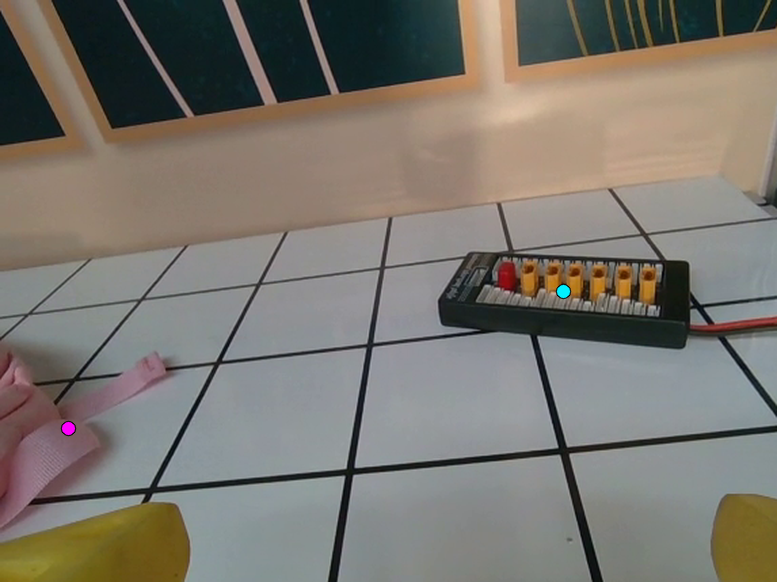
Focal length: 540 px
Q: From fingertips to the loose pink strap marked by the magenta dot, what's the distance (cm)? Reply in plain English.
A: Measured from the fingertips, the loose pink strap marked by the magenta dot is 26.6 cm away.
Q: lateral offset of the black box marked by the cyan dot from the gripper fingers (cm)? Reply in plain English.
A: To be in line with the black box marked by the cyan dot, the fingertips should slide 7.6 cm to the right.
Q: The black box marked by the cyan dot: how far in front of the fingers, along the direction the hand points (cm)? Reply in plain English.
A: Only counting the approach direction, the black box marked by the cyan dot is forward of the fingertip plane by 23.6 cm.
